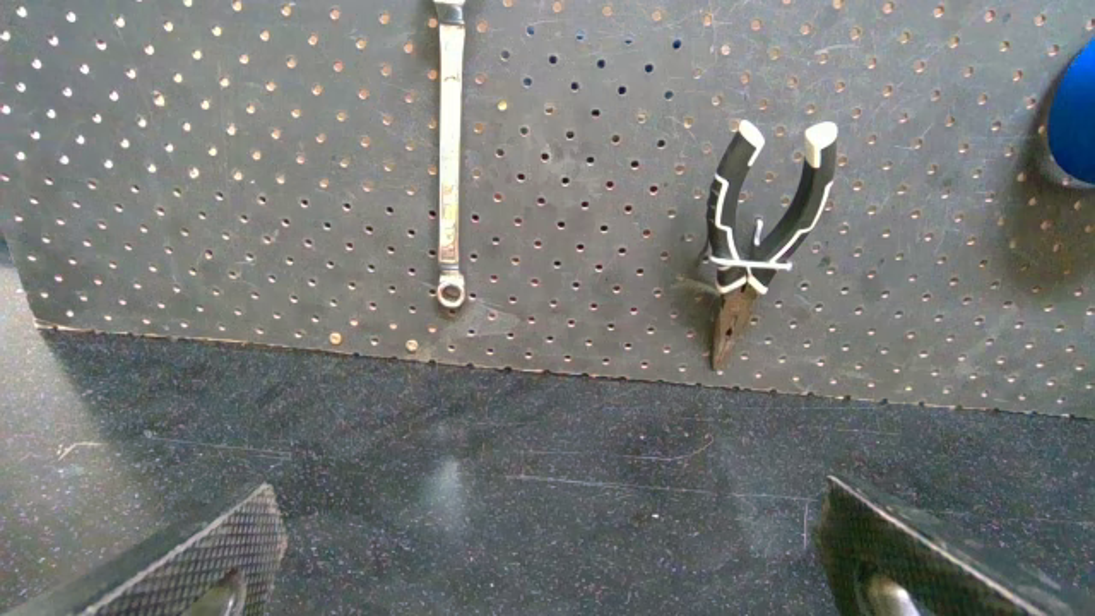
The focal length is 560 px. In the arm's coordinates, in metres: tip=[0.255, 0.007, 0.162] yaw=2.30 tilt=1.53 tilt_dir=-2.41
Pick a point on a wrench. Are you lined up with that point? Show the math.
Wrench: pixel (447, 154)
Where the gripper would land if lowered straight down: below the image
Error right in the image: about -0.066 m
Error up in the image: about 0.243 m
Image right, in the arm's axes = (cos(yaw), sin(yaw)) = (cos(2.30), sin(2.30)) = (-0.666, 0.746)
Image up, in the arm's axes = (-sin(yaw), cos(yaw)) = (-0.746, -0.666)
Move = error right * image right + error up * image up = -0.066 * (-0.666, 0.746) + 0.243 * (-0.746, -0.666) = (-0.137, -0.211) m
Target = tip + move = (0.255, 0.007) + (-0.137, -0.211) = (0.118, -0.204) m
Length of the move = sqrt((-0.137)^2 + (-0.211)^2) = 0.252 m
Lined up (within 0.02 m)? 0.252 >= 0.02, so no
